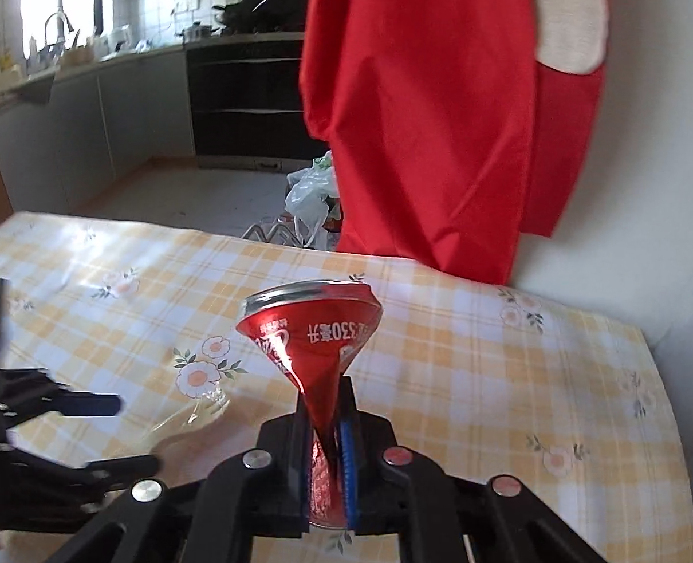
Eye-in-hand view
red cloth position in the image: (437, 97)
